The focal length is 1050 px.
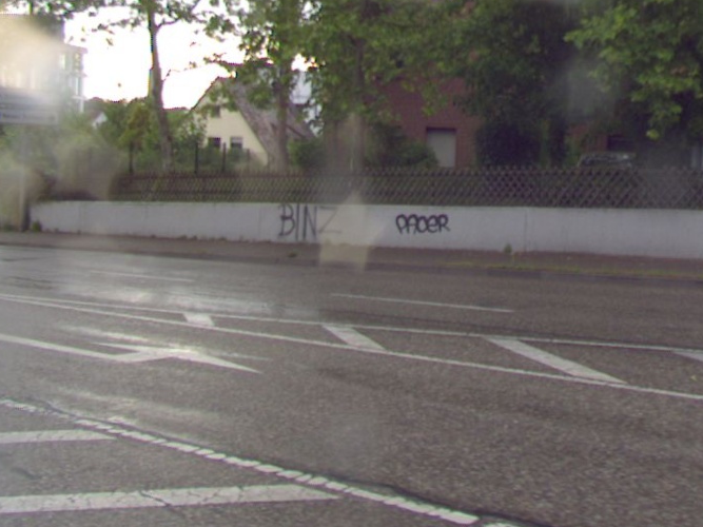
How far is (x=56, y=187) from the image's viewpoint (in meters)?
33.5

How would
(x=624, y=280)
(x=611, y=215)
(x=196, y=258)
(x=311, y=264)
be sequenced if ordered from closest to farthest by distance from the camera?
(x=624, y=280)
(x=611, y=215)
(x=311, y=264)
(x=196, y=258)

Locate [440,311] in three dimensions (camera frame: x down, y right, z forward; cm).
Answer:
(53, 103, 1213)

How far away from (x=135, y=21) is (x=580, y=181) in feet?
50.5

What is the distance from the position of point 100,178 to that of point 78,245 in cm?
244

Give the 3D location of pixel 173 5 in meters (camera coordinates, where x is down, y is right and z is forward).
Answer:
(-6.51, -4.60, 27.37)

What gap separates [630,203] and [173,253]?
9799 millimetres

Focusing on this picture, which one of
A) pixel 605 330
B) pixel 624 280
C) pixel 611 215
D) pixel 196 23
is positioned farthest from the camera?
pixel 196 23

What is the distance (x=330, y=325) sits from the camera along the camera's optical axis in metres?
11.1

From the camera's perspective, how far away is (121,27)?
2983 cm

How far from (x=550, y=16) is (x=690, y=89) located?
153 inches

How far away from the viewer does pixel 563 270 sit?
1571cm

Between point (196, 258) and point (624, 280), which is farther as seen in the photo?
point (196, 258)

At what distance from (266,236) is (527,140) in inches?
249

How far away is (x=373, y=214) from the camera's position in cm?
2168

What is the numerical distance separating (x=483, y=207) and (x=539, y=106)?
2131 mm

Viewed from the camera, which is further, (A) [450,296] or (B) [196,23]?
(B) [196,23]

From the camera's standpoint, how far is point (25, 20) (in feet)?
84.4

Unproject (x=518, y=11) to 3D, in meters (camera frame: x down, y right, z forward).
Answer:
(-4.46, 3.03, 18.65)

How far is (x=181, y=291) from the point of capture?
14943 mm

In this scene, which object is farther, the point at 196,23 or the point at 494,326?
the point at 196,23

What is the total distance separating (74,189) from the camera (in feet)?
98.6

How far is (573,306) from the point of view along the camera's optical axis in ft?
40.7
